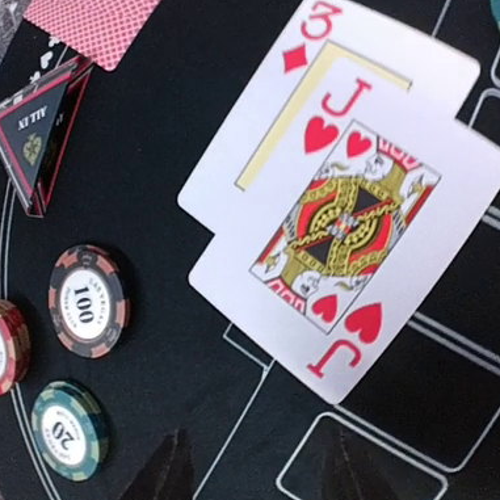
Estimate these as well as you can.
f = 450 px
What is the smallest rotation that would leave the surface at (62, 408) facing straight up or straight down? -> 1 degree
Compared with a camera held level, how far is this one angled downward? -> 66 degrees
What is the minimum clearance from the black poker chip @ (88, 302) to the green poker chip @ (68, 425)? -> 15 millimetres
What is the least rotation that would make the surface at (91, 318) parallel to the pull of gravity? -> 88 degrees
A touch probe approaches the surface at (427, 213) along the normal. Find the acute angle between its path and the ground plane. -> 90 degrees
